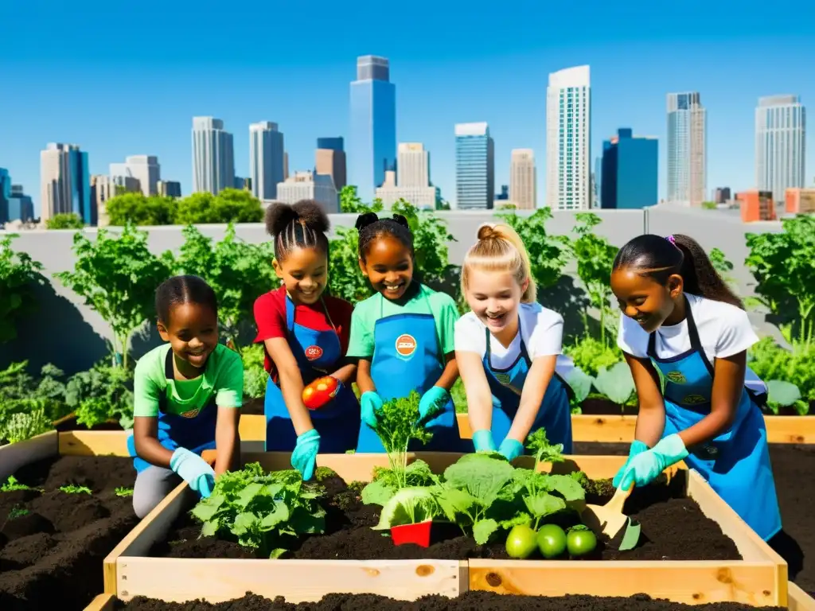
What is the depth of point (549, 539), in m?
2.387
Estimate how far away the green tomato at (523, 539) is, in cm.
238.3
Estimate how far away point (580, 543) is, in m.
2.414
